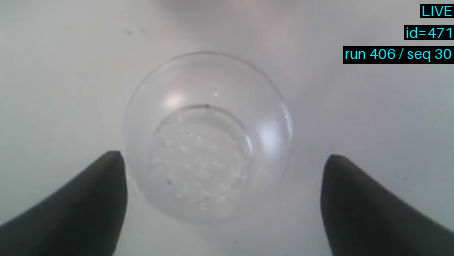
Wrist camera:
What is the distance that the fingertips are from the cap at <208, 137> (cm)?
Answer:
9
